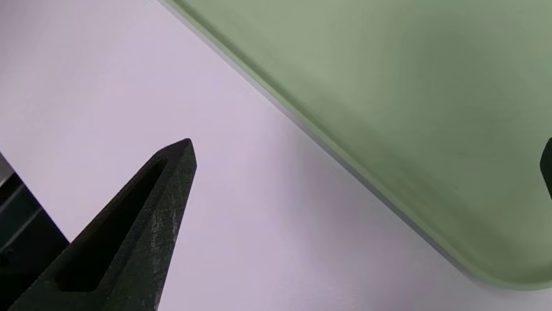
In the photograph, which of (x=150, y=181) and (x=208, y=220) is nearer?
(x=150, y=181)

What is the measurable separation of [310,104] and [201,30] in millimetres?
78

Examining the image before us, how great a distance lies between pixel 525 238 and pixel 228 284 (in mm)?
147

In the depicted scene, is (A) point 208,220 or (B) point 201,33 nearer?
(A) point 208,220

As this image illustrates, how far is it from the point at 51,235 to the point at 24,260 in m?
0.03

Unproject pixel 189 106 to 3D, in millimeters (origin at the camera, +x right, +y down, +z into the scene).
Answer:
(-49, -28, 270)

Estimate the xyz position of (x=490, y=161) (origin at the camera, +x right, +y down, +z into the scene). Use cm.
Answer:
(10.2, 0.3, 20.5)

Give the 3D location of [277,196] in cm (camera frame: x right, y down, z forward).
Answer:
(0.1, 2.2, 24.0)

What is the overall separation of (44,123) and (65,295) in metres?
0.26

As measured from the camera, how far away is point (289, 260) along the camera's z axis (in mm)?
230

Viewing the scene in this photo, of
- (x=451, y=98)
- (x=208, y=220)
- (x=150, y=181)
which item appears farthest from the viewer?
(x=208, y=220)

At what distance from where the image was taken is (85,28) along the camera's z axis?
0.31 m

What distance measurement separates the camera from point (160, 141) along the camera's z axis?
0.27 metres

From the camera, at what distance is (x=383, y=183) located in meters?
0.22

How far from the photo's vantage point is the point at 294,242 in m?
0.23

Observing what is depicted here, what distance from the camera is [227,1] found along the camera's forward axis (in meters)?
0.28

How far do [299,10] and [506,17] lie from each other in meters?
0.11

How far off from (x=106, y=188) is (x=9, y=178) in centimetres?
20.8

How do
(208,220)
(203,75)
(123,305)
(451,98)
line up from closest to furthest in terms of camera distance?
(123,305)
(451,98)
(208,220)
(203,75)

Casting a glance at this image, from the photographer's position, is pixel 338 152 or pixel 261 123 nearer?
pixel 338 152

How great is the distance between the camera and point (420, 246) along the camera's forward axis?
0.688 feet

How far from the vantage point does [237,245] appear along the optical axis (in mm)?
241

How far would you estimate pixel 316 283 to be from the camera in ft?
0.73
